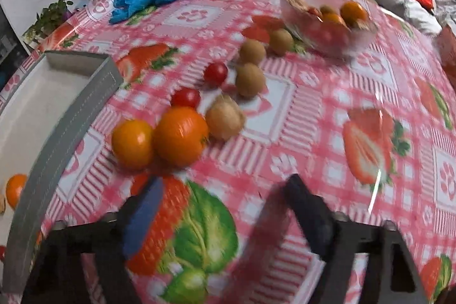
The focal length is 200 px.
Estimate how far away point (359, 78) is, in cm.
16.8
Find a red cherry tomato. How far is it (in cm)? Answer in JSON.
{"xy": [185, 96], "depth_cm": 14.3}
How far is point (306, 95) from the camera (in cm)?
15.9
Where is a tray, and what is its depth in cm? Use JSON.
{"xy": [56, 111], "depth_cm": 16.9}
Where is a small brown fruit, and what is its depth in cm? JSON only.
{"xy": [250, 79], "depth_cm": 14.6}
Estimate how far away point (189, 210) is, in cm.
11.5
